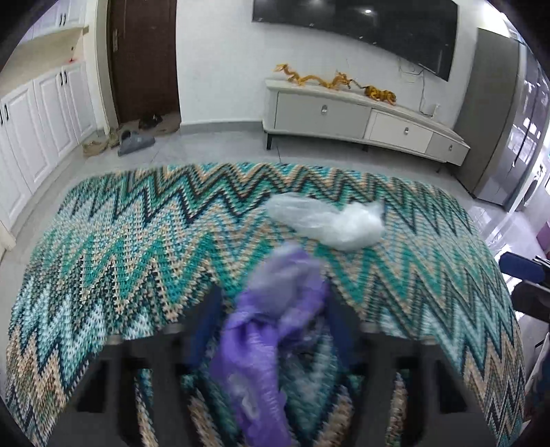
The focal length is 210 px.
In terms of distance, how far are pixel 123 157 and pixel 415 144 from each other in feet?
6.94

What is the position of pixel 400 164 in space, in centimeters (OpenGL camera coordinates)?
(97.0, 50.7, -132.6)

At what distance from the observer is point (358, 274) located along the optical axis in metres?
0.13

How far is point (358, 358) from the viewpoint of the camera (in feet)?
0.20

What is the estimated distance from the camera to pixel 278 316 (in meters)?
0.10

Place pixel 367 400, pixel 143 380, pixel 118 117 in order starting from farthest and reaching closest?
pixel 118 117
pixel 143 380
pixel 367 400

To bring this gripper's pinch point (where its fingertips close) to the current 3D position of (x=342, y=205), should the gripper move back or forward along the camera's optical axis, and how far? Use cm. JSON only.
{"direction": "forward", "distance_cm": 4.9}

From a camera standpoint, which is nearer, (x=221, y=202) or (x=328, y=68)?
(x=221, y=202)

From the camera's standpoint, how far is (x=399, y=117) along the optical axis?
106.3cm

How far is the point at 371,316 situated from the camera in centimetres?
11.5

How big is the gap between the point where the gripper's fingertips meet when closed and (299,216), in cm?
5.3

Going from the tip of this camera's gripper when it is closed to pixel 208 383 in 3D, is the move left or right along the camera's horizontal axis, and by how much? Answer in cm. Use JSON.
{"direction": "left", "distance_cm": 3.3}

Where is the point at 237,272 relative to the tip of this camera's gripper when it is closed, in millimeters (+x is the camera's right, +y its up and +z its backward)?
(-21, 9, 0)

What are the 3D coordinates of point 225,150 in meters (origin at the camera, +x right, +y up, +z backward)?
(-0.284, 0.498, -1.203)

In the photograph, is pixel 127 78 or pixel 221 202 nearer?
pixel 221 202

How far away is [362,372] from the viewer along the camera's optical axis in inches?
2.40

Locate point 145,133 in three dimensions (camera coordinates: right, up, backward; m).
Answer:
(-1.045, 0.815, -1.384)

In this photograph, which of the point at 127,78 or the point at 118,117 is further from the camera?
the point at 118,117

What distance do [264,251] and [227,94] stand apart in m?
1.43

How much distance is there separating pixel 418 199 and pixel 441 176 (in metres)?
1.80

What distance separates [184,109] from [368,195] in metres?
1.51

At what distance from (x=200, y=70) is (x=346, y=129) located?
3.361 feet

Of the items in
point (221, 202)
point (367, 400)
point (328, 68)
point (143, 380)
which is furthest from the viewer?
point (328, 68)

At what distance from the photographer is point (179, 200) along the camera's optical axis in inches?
6.73

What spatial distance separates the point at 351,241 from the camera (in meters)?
0.14

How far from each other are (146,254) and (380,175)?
0.25 metres

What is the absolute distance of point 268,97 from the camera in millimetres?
1007
